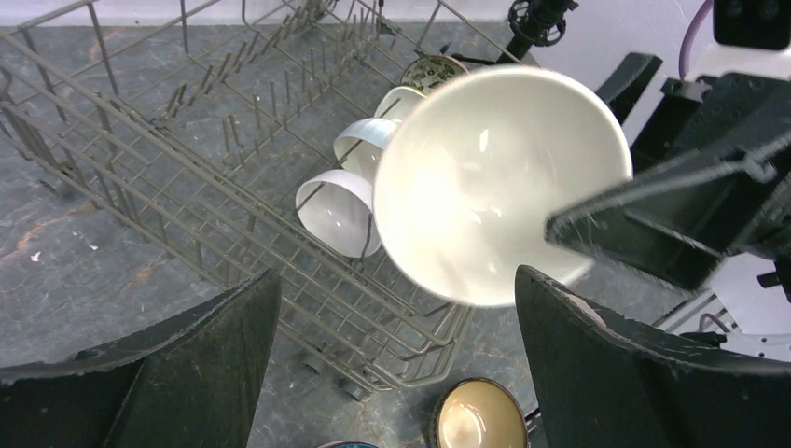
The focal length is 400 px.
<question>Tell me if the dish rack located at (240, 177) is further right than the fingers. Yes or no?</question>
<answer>No.</answer>
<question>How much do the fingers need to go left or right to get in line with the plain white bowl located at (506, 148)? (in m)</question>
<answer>Right 0.052 m.</answer>
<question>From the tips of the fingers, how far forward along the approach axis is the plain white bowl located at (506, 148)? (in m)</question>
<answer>Approximately 0.069 m.</answer>
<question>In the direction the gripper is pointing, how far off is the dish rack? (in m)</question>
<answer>Approximately 0.299 m.</answer>
